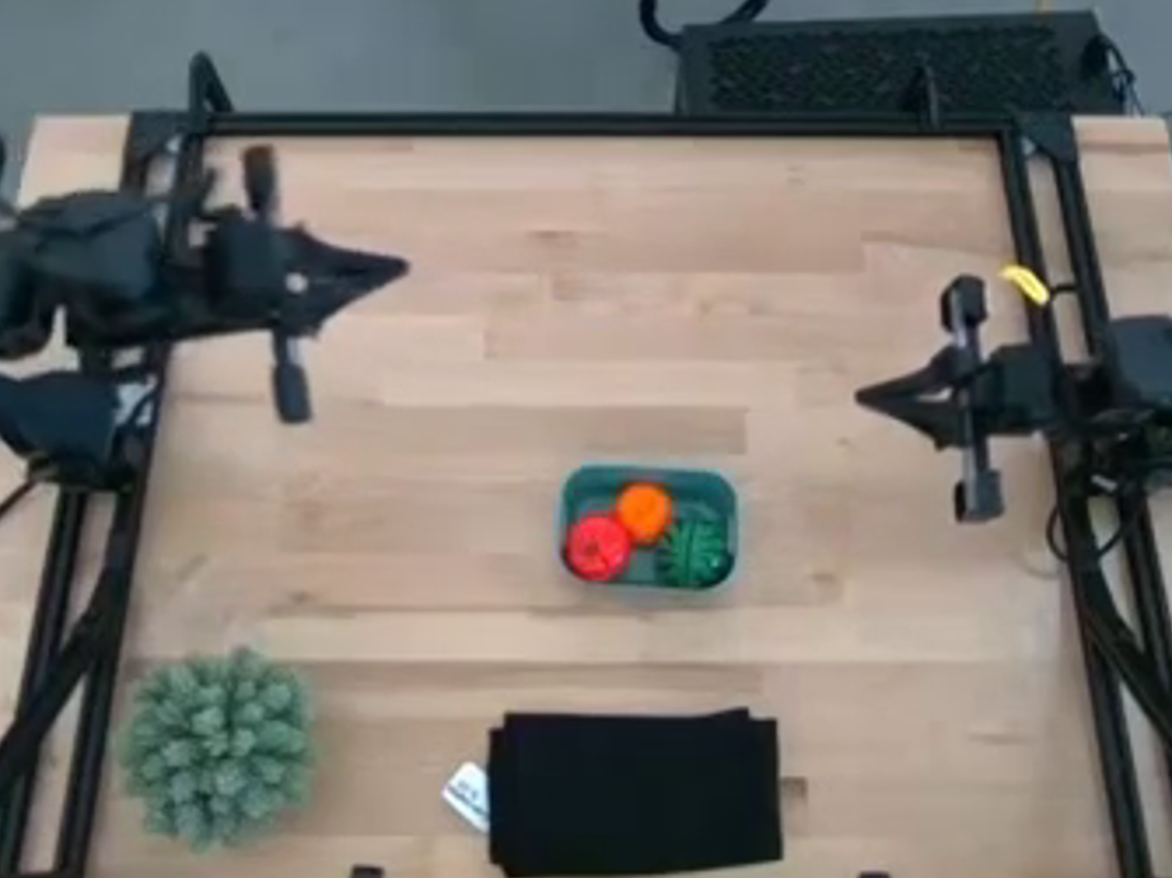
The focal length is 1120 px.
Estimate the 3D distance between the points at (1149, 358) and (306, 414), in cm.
55.5
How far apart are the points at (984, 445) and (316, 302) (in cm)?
48.5
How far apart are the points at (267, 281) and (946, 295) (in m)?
0.528
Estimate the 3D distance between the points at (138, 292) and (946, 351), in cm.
56.3
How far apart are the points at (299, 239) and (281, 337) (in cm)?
6.5
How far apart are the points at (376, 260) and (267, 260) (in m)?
0.098
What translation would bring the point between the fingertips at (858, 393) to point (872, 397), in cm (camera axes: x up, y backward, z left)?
-0.2, 0.7, -0.9
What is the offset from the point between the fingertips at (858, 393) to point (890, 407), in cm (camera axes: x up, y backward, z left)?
-1.0, 0.9, -2.1
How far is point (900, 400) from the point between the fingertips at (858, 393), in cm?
3.1
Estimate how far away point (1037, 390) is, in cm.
75.9
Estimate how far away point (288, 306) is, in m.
0.712
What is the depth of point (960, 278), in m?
0.835
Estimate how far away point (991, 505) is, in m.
0.786
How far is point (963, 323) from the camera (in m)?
0.852
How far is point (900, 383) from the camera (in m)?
0.832
